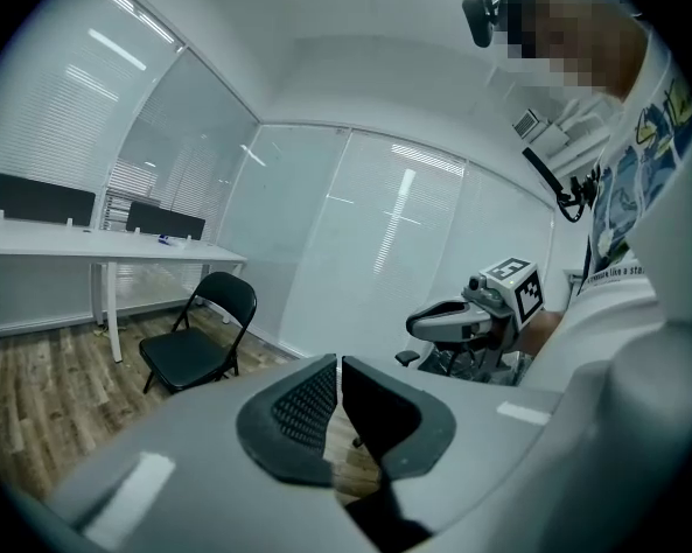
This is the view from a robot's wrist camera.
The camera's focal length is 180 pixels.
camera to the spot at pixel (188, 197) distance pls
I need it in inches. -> 47.7 inches
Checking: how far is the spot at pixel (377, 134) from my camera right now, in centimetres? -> 143.2 centimetres
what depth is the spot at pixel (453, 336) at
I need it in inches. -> 8.7 inches
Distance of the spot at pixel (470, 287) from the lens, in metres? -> 0.259 metres
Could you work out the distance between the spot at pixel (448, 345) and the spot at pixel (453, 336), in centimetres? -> 3.9 centimetres
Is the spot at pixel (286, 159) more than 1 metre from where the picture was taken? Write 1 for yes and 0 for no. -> 1
